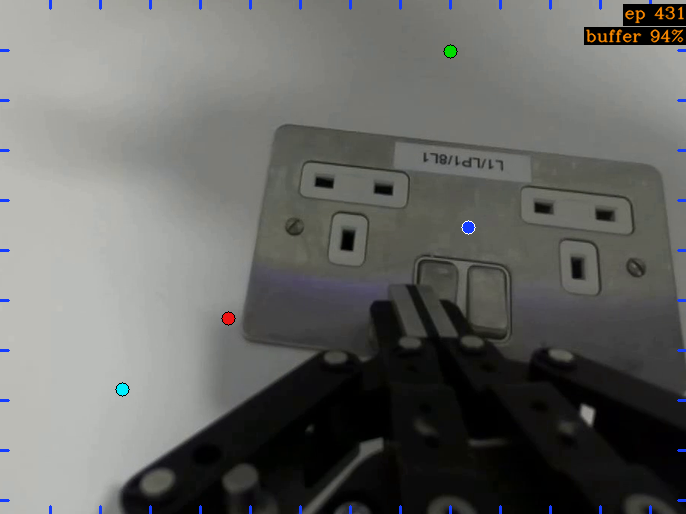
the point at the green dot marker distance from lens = 221 millimeters
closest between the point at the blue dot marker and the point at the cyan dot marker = the point at the cyan dot marker
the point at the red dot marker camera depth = 174 millimeters
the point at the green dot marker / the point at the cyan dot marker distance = 183 millimeters
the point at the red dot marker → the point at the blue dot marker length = 91 millimeters
